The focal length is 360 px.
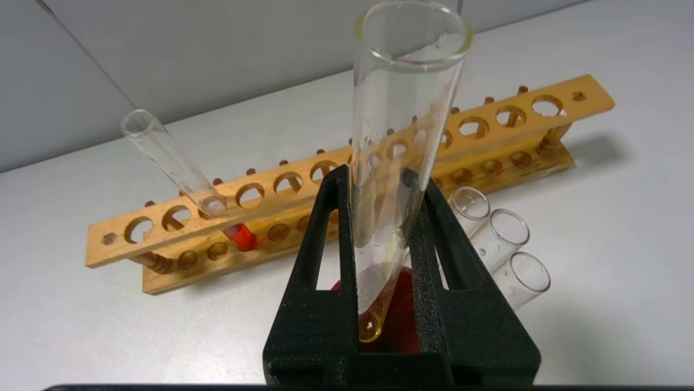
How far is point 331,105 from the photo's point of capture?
439 millimetres

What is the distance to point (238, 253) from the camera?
0.342 m

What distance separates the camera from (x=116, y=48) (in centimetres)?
38.1

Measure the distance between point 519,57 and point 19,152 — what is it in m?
0.630

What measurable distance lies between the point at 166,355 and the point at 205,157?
213mm

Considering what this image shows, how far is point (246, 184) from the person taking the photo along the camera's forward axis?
0.933ft

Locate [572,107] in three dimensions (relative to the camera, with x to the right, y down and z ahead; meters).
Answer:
(0.175, -0.068, 0.280)

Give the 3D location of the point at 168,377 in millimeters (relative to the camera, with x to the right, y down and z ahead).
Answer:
(-152, 155, 309)

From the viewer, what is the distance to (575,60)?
423 millimetres

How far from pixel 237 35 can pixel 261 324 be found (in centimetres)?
31.0

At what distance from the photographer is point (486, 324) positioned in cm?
7.2

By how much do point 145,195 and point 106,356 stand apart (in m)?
0.169

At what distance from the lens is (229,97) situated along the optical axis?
466mm

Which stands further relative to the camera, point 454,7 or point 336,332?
point 454,7

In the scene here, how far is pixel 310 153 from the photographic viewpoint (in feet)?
1.334

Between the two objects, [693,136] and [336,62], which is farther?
[336,62]

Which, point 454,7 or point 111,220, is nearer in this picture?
point 111,220

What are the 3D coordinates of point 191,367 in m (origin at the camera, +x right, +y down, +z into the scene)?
(-0.133, 0.147, 0.310)

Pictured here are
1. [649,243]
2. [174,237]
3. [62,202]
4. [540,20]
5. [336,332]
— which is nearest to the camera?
[336,332]

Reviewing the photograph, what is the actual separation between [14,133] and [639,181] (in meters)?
0.676

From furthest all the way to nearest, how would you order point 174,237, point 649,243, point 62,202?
point 62,202
point 649,243
point 174,237

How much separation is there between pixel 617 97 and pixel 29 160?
2.322ft

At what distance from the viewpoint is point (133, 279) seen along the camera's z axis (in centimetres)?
36.0
